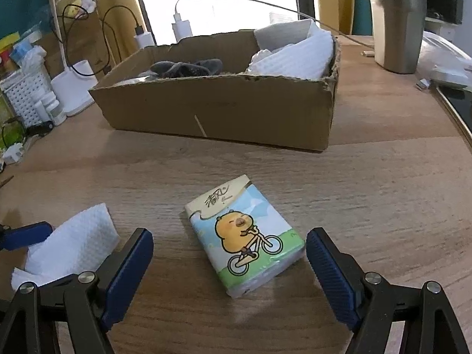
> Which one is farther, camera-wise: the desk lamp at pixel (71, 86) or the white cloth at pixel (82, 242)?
the desk lamp
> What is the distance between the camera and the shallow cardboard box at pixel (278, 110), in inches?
6.3in
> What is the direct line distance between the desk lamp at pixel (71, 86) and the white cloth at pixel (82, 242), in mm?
358mm
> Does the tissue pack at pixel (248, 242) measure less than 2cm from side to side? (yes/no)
no
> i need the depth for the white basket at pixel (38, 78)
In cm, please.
32.3cm
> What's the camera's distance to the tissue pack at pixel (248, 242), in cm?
11.3cm
